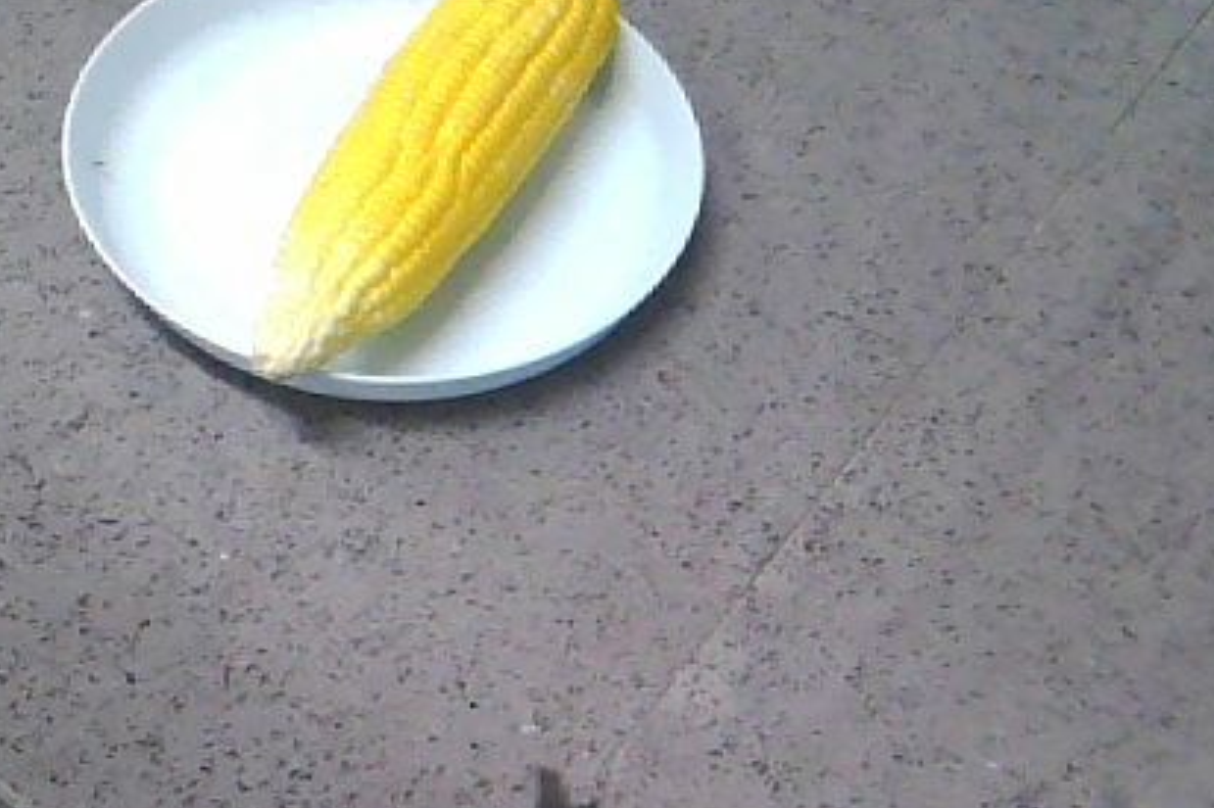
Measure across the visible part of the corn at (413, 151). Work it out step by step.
True size ≈ 4.6 cm
Endpoints: (360, 112), (496, 214)
Size in the image = sqrt((496 - 360)^2 + (214 - 112)^2) = 170 px
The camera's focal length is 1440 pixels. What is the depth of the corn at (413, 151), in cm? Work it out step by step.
Distance from the camera = focal length * true size / size in the image = 1440 * 4.6 / 170 = 39.0 cm
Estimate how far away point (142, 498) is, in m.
0.371
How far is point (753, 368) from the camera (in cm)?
41.4
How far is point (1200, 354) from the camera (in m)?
0.433
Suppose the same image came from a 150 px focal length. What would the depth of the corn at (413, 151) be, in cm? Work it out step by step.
Distance from the camera = focal length * true size / size in the image = 150 * 4.6 / 170 = 4.1 cm
